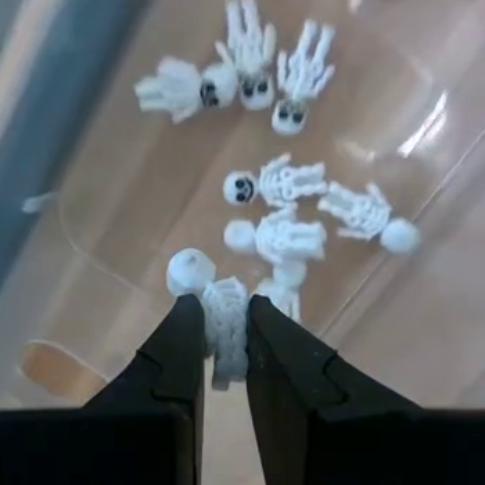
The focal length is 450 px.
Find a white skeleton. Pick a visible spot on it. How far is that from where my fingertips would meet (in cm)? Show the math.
Where the fingertips would meet: at (225, 318), depth ≈ 11.0 cm
White skeleton: at (286, 182), depth ≈ 15.5 cm
Ahead = object depth - fingertip depth = 15.5 - 11.0 = 4.5 cm
Right of the fingertips ≈ 2.5 cm
Down from the fingertips ≈ -3.9 cm
Straight-line distance = √(ahead² + right² + down²) = √(4.5² + 2.5² + (-3.9)²) = 6.5 cm
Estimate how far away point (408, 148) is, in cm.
15.5
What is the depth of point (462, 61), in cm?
14.5
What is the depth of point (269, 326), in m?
0.088
